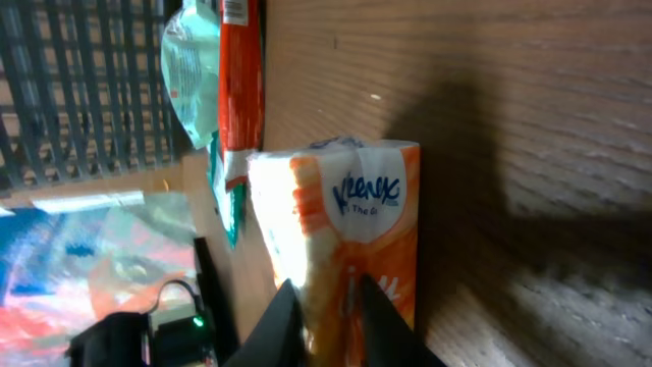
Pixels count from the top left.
Compute the depth of the spot at <156, 74> in camera coordinates. In centimeters, please. Just the number. 41.9
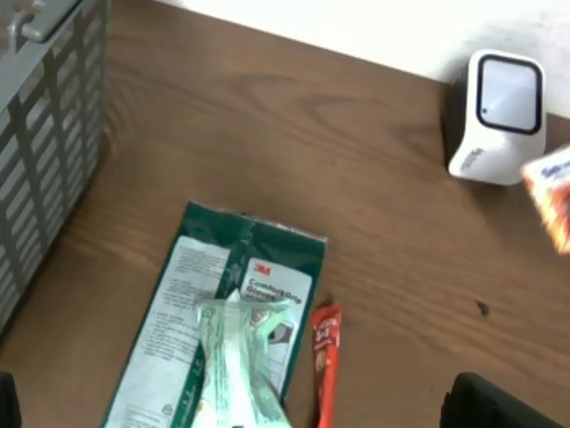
Compute the depth of the spot at <255, 417> in camera coordinates. In centimeters, please. Just the number. 39.1
